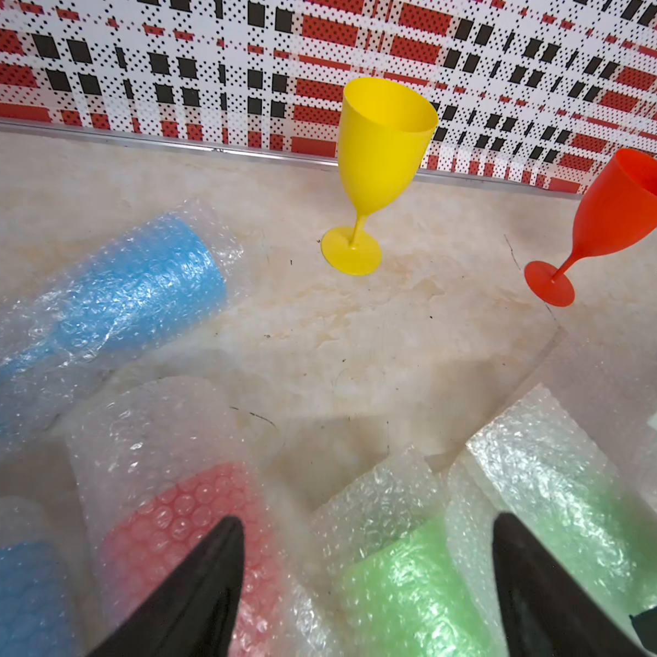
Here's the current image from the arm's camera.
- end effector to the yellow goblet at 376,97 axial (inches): 13.2
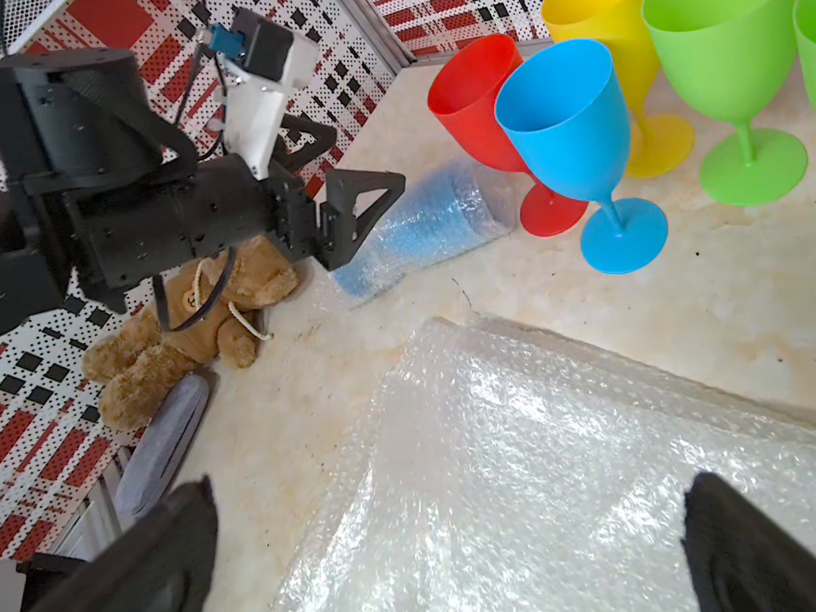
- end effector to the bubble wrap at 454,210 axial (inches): 16.0
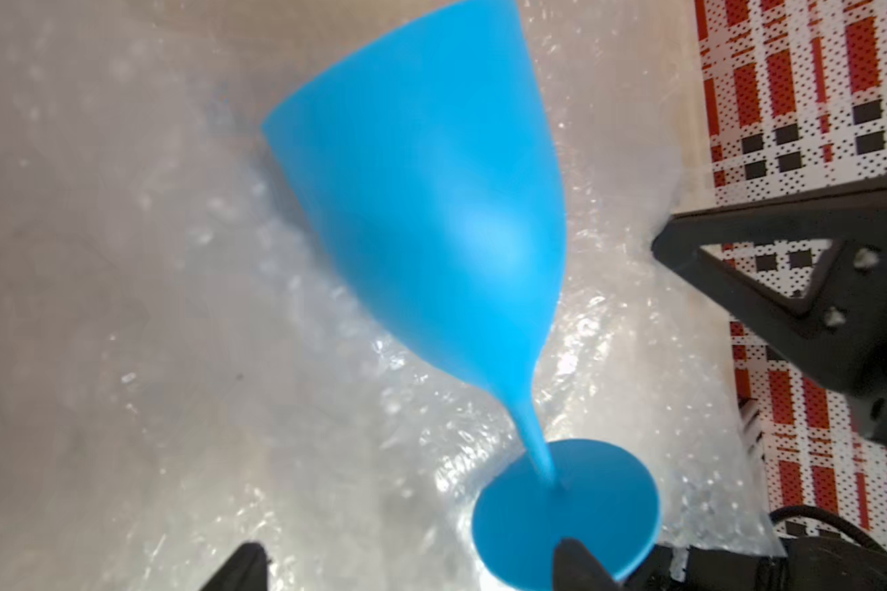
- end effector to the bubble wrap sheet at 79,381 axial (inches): 1.9
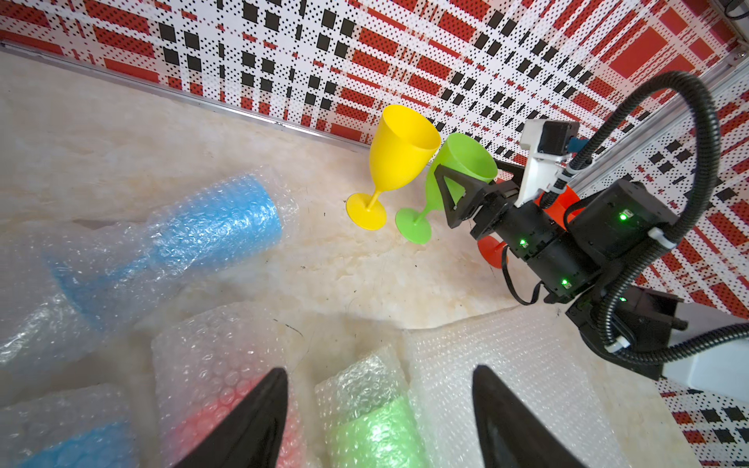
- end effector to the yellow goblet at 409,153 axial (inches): 10.4
